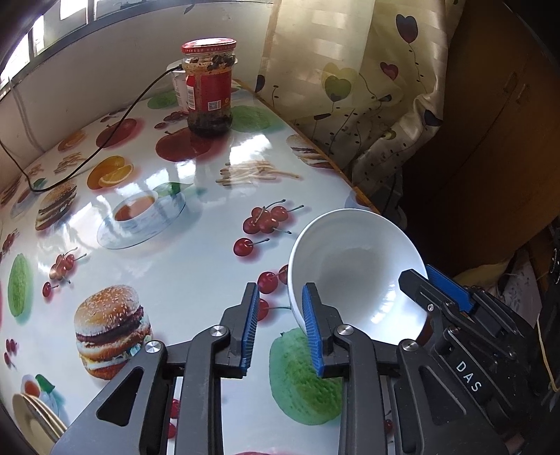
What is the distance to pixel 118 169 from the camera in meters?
0.22

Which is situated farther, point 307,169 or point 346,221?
point 307,169

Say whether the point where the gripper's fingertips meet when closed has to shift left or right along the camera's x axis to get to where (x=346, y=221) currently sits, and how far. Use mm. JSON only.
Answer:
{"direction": "right", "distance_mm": 49}

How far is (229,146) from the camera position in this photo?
0.852ft

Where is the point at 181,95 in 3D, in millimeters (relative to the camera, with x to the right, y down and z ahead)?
(-149, -216, 256)

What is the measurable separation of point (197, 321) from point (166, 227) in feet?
0.32

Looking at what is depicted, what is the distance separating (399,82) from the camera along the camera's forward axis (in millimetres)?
334

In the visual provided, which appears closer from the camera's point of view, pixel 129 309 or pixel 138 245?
pixel 129 309

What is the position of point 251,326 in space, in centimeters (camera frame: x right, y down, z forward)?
(-1.1, 3.8, 8.5)

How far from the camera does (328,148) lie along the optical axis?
0.40m

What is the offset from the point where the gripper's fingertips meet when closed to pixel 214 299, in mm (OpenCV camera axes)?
(-53, 18, 36)

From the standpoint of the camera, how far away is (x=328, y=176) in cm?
25.3

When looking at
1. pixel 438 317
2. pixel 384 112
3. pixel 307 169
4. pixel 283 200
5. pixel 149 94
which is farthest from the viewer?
pixel 384 112

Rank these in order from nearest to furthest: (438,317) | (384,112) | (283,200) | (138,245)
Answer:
(438,317), (138,245), (283,200), (384,112)

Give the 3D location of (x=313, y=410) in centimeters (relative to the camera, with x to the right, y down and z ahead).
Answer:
(2.8, 14.2, 13.0)

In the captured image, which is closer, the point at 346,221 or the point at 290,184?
the point at 346,221

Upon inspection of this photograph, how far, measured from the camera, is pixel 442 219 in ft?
2.23

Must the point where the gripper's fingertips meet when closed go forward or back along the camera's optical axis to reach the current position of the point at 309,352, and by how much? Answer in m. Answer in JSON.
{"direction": "forward", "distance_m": 0.025}

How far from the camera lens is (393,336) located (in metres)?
0.12

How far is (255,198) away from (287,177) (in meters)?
0.05

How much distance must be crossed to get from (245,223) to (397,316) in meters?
0.16

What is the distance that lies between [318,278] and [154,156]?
0.25 metres

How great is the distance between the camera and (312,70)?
0.975ft

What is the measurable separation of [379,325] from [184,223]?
0.19m

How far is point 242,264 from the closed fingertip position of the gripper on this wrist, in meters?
0.06

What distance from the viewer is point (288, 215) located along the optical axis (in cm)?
21.7

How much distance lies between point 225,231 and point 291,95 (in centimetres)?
31.6
